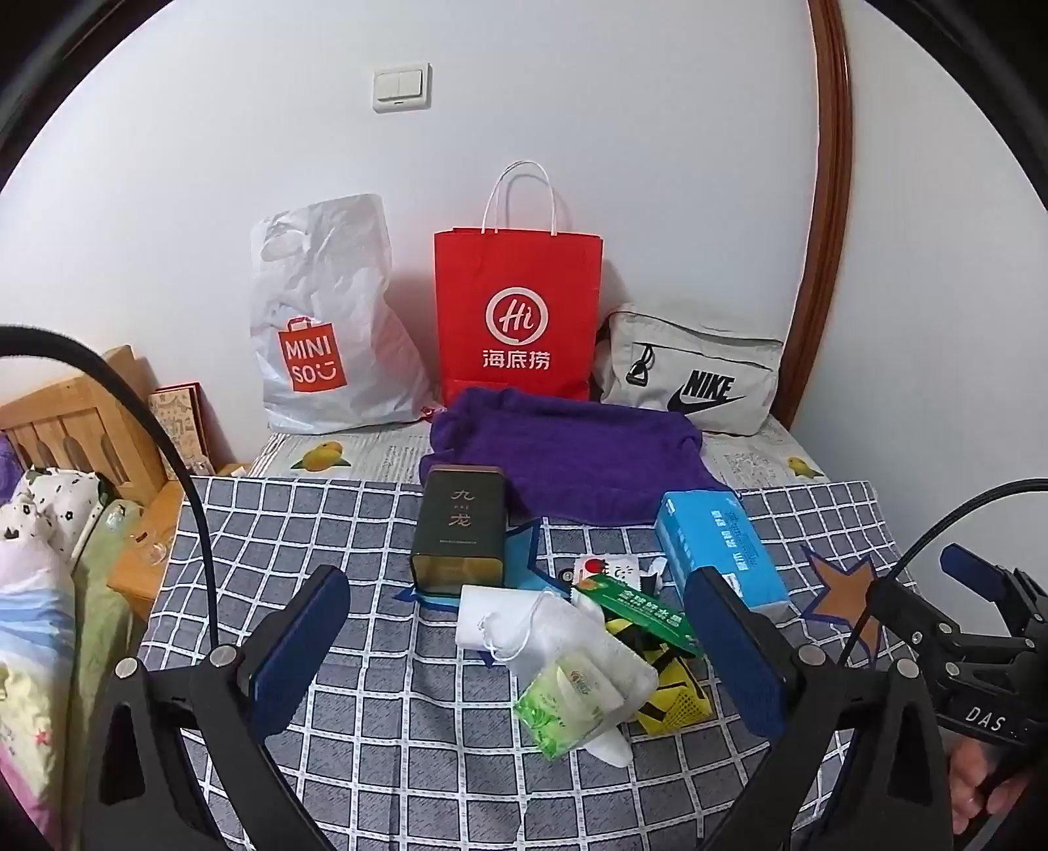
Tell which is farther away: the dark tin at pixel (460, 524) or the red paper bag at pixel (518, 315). the red paper bag
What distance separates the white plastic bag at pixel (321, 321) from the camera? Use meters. around 0.434 meters
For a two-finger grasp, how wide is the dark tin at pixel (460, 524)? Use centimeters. around 7.8 centimeters
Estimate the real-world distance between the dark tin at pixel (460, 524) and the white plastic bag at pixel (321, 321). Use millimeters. around 307 millimeters
